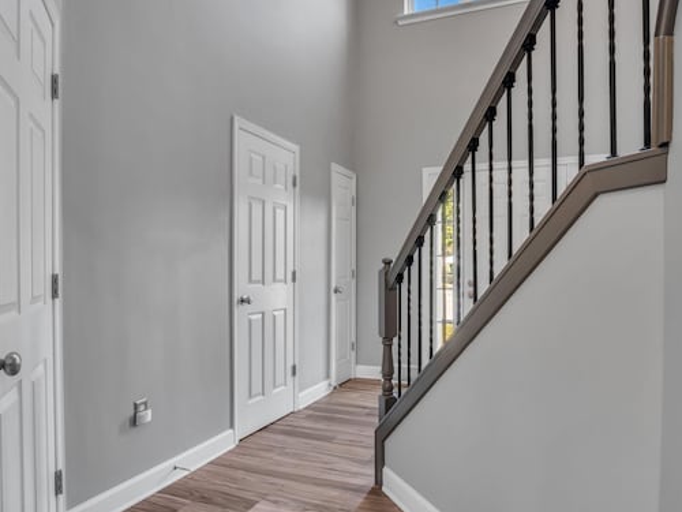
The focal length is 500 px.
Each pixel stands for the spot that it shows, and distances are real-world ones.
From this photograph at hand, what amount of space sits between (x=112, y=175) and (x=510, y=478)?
207cm

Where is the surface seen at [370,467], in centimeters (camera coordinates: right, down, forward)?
(17, 118, 276)

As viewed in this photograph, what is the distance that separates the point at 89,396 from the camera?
2.21m

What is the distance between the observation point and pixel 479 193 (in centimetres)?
463

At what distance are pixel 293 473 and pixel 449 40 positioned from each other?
4.06 metres

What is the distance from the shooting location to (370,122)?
200 inches

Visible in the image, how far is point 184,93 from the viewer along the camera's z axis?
281 centimetres

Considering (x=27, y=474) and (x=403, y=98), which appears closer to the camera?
(x=27, y=474)

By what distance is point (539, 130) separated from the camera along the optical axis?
4.39 metres

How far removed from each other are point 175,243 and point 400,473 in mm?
1639

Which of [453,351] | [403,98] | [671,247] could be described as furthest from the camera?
[403,98]

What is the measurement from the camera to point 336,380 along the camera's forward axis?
461cm

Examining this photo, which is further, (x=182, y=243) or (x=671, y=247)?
(x=182, y=243)

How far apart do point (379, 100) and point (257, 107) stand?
194 centimetres

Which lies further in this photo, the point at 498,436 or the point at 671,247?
the point at 498,436

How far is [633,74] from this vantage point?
13.2 ft

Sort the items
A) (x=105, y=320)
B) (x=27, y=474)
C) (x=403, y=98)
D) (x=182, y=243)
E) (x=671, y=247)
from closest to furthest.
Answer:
(x=671, y=247)
(x=27, y=474)
(x=105, y=320)
(x=182, y=243)
(x=403, y=98)

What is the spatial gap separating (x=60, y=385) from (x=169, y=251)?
88 centimetres

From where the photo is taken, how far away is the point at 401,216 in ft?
16.1

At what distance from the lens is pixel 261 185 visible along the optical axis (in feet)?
11.5

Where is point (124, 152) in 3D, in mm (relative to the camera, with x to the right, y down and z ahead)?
(-1005, -483, 2415)

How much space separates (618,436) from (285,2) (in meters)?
3.70

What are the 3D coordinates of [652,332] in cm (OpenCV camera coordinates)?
(69, 17, 106)
